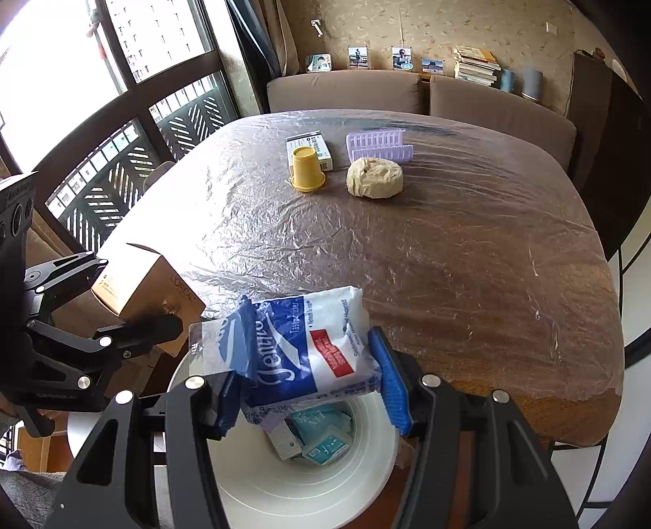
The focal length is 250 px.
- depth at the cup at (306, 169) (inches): 9.5
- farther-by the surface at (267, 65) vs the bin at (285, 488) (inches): 35.0
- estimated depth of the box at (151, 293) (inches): 4.8
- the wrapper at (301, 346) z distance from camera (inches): 3.9
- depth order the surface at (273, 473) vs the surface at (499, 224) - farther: surface at (273, 473)
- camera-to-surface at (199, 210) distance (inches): 11.2
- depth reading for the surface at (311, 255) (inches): 8.2
